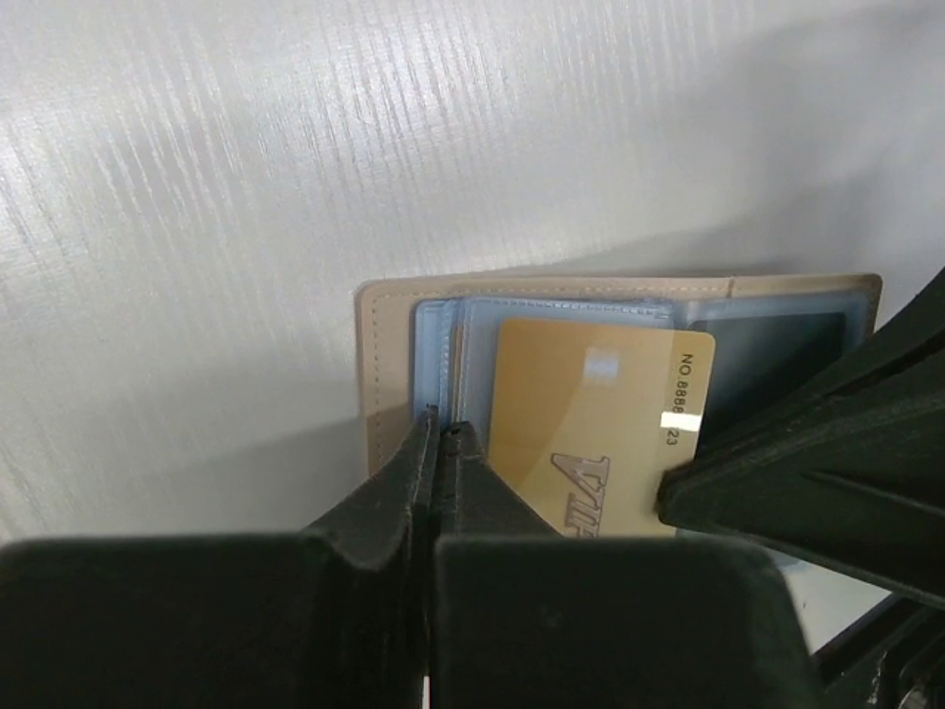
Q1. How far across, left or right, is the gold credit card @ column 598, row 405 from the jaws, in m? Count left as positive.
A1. -0.038

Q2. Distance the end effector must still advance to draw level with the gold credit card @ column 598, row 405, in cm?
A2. 0.5

